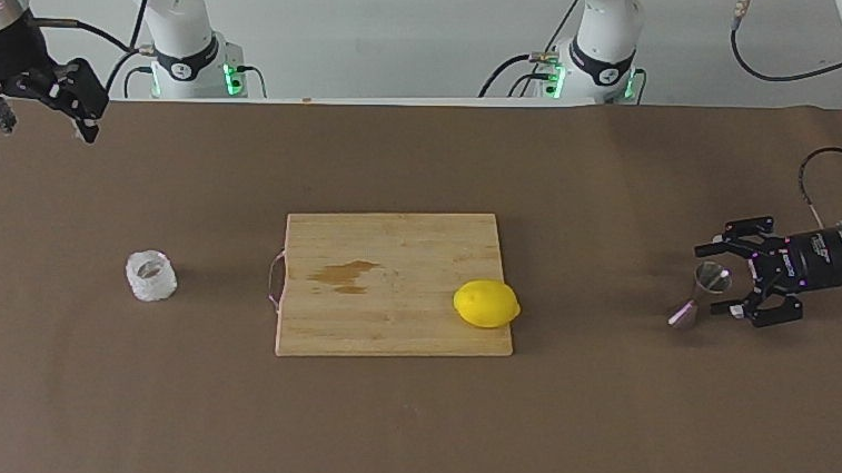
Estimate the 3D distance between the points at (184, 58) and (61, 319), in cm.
54.3
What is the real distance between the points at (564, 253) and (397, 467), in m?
0.424
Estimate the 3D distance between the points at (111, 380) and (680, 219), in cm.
89.3
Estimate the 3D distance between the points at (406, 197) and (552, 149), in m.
0.279
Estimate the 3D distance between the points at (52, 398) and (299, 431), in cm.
33.6
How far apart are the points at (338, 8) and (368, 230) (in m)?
0.977
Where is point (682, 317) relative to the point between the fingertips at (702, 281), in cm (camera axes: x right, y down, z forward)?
0.2, 5.8, 6.5
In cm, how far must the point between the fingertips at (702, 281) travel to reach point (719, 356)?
12.3
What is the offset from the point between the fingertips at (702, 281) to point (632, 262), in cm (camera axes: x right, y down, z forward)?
-4.8, -2.0, 12.6
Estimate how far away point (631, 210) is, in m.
1.107
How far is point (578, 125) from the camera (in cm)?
122.5
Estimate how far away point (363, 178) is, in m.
1.149
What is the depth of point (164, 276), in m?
0.989
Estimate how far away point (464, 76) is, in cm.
202.4
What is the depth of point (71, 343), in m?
0.963
